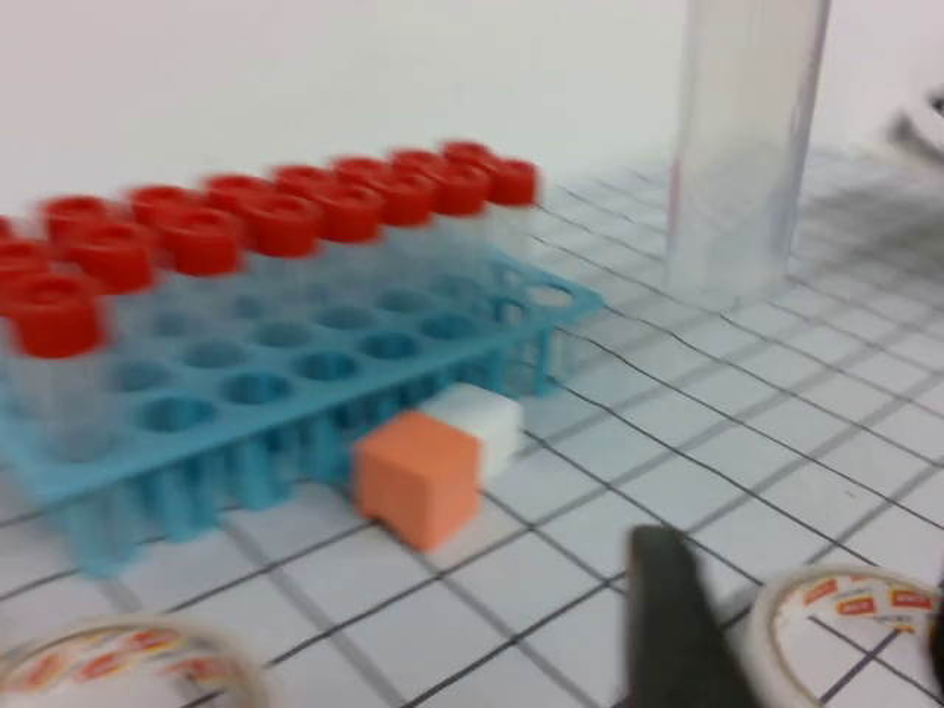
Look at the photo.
### With sorted(objs, key=lambda o: -o.x), would the test tube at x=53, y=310 appear after or before a detection at the image's centre column?
after

### In a vertically flipped version of this photo, is the test tube on the left or right?
left

